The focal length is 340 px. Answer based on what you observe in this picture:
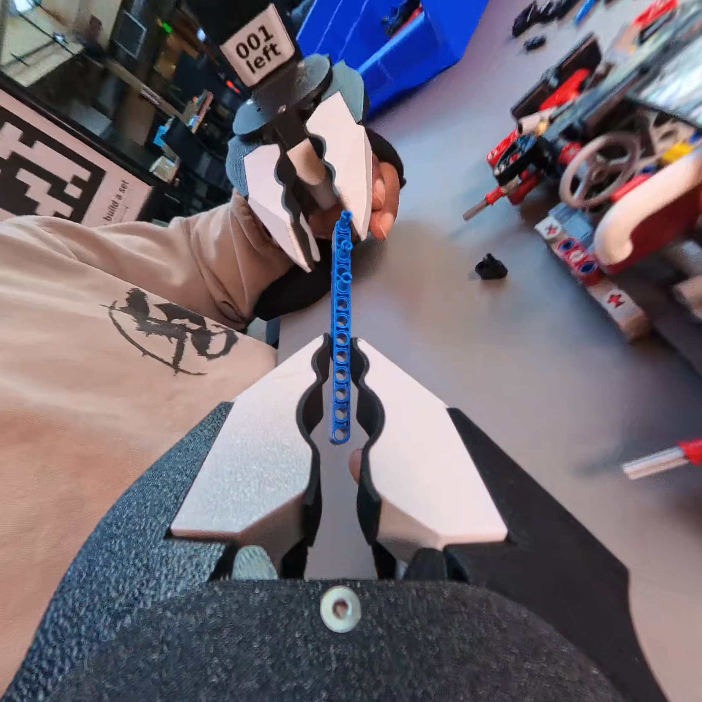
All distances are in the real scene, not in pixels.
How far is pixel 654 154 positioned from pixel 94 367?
0.351m

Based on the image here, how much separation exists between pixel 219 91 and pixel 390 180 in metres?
5.192

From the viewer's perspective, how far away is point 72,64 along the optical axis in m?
4.778

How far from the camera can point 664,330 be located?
4.64 inches

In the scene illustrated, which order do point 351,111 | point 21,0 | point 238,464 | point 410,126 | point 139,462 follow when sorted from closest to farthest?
point 238,464
point 351,111
point 139,462
point 410,126
point 21,0

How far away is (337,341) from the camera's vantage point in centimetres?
14.2

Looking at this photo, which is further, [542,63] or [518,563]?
[542,63]

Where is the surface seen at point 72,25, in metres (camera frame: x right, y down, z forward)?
(-3.785, -4.384, 4.797)

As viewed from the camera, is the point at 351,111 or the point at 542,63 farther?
the point at 542,63

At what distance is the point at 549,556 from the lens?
5.9 cm

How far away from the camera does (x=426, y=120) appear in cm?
32.9

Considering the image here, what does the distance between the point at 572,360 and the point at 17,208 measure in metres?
0.781

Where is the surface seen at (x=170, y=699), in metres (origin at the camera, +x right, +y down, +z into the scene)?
(-0.022, 0.042, 0.038)

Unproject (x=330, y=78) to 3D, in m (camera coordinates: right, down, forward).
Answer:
(-0.013, -0.160, 0.211)

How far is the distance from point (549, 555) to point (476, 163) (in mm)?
258

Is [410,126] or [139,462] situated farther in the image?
[410,126]

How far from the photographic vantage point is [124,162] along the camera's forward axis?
652mm

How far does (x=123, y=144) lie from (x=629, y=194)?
6.066 m

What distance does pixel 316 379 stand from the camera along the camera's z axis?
0.343 feet

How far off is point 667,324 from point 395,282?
164 mm

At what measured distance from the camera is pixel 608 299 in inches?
5.16

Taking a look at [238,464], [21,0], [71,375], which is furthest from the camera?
[21,0]

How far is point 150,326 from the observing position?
32.4 centimetres
